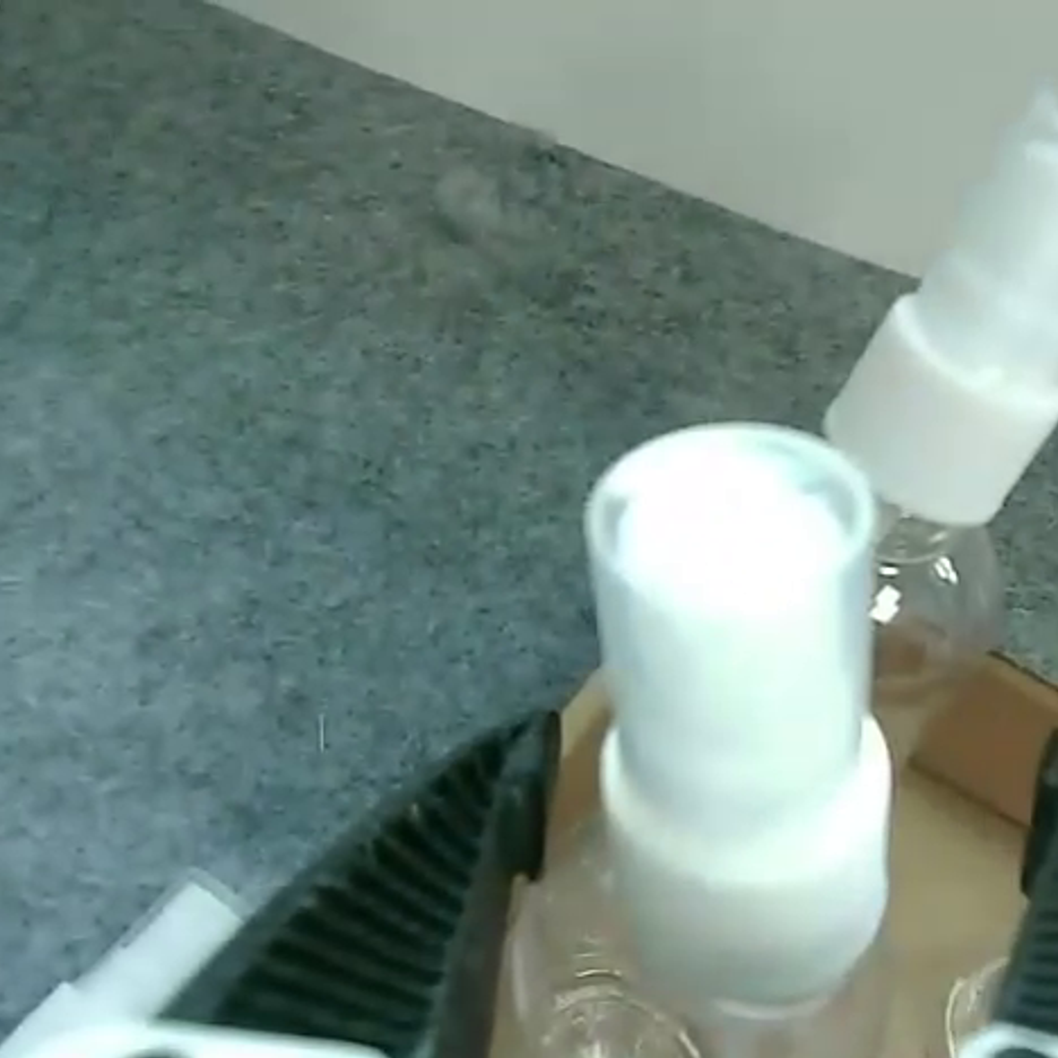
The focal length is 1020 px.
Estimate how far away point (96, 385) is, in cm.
25.1
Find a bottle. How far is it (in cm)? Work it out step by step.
Location: (957, 394)
Edges: (848, 378), (1034, 456)
Apparent span = √((1034 − 848)² + (456 − 378)²) = 202 px
Actual span ≈ 2.2 cm
Distance from the camera = focal length × actual span ÷ apparent span = 1020 × 2.2 ÷ 202 = 11.1 cm
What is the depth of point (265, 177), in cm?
30.3
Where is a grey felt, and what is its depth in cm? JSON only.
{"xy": [288, 349], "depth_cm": 26.5}
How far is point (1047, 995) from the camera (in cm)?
8.2
